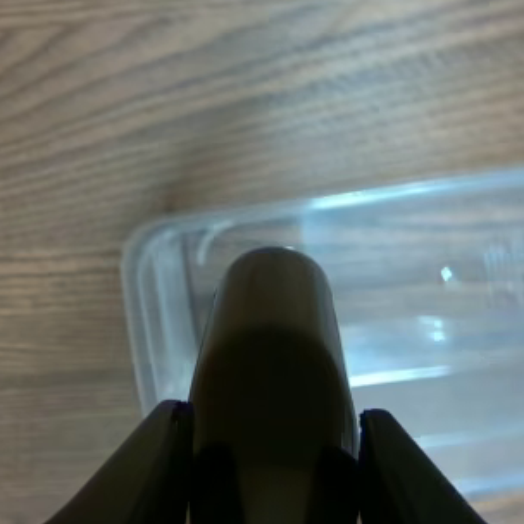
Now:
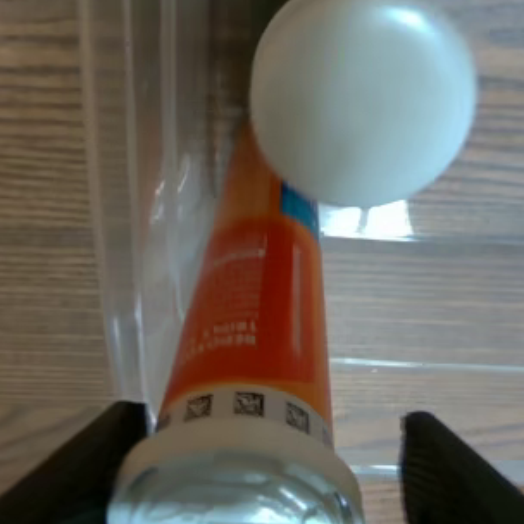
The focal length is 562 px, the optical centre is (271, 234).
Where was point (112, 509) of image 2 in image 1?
on the gripper
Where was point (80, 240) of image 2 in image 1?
[117, 376]
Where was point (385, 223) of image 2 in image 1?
hidden
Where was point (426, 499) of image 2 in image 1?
on the gripper
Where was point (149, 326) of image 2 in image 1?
hidden
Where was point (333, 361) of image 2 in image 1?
hidden
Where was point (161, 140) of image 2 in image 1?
[163, 304]
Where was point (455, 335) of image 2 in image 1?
hidden
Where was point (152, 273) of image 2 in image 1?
[163, 394]
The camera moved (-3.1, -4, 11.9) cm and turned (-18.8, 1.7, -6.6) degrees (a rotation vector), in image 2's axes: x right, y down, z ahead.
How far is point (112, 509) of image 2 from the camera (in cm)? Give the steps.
Match in image 1: it moves with the camera, so can't triangulate
Depth by eye: about 7.1 cm
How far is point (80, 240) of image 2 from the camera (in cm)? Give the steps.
Match in image 1: (117, 376)
Lens distortion: small
With the camera's turn undone = (117, 376) rotated by (18.8, -1.7, 6.6) degrees = (98, 170)
Shift in y = 170 - 240 = -70 px
Pixels from centre = 170 - 234 = -64 px
Depth = (focal length * move down - pixels from centre * move ahead) / shift = (562 * (-4) - (-64) * 11.9) / (-70) = (-2248 - (-761.6)) / (-70) = -1486.4 / (-70) = 21.2 cm
